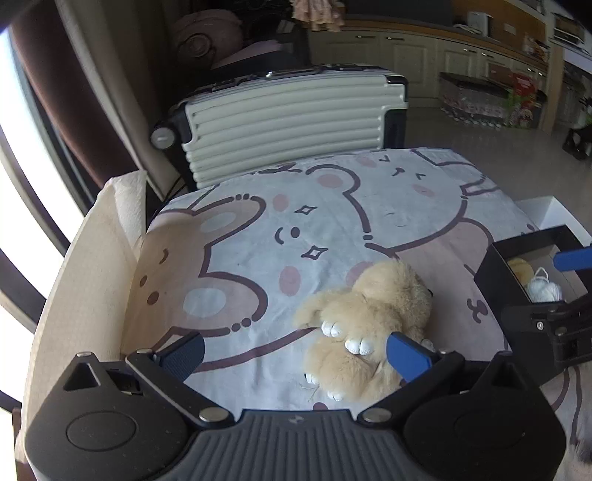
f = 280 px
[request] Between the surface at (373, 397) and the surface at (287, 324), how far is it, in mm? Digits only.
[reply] 139
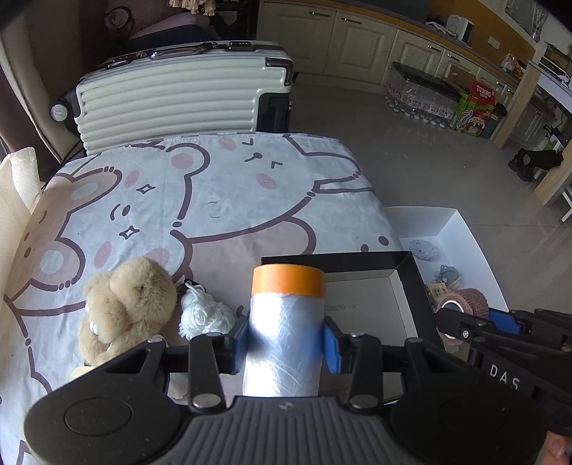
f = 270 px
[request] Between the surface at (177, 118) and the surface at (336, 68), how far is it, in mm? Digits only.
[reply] 1091
